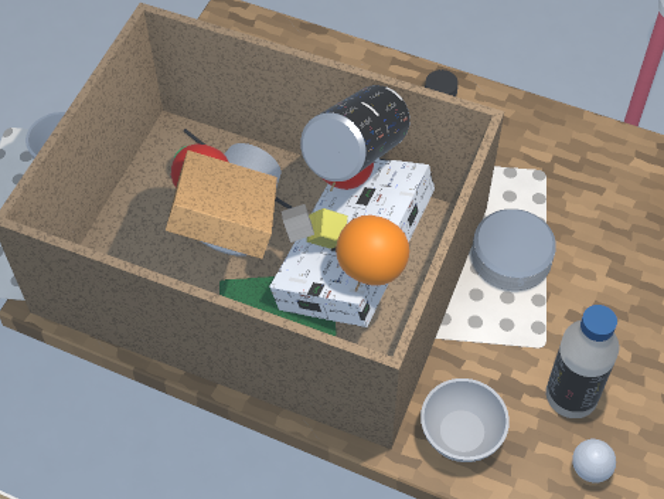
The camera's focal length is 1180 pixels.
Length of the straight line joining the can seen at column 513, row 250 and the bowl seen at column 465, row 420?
The distance is about 18.7 cm.
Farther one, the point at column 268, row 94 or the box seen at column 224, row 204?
The point at column 268, row 94 lies farther out.
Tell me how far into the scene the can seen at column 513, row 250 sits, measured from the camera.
Close to 122.9 cm.
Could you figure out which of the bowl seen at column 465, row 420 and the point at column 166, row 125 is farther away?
The point at column 166, row 125 is further away.
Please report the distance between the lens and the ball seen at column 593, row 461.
Roughly 110.5 cm from the viewpoint.
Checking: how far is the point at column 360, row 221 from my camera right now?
The depth is 110.3 cm.
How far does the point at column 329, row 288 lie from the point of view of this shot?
It's 114.8 cm away.
